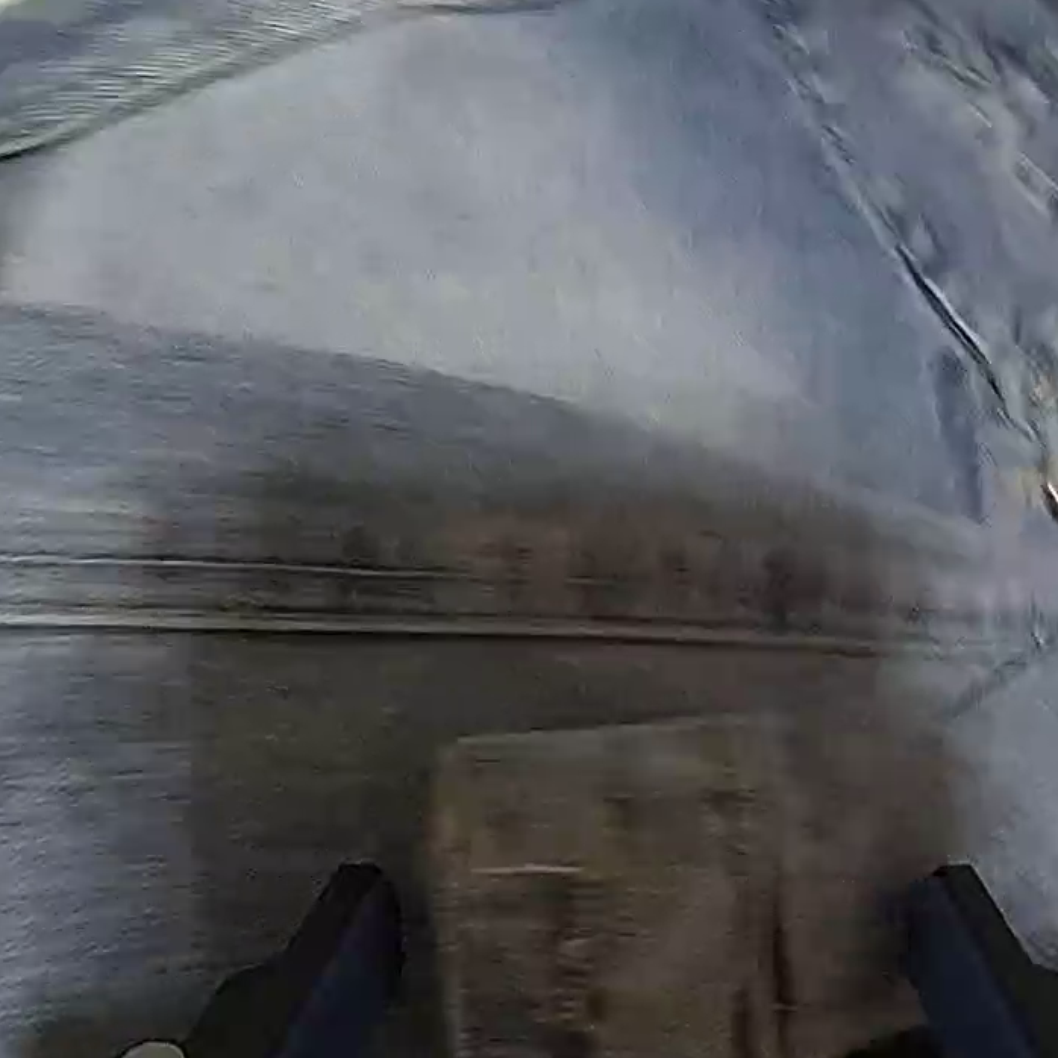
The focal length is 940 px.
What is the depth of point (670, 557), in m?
0.14
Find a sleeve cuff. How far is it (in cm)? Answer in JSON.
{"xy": [616, 923], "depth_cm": 10.7}
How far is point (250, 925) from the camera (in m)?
0.11
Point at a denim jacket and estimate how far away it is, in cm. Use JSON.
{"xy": [290, 408], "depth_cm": 11.3}
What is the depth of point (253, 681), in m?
0.11
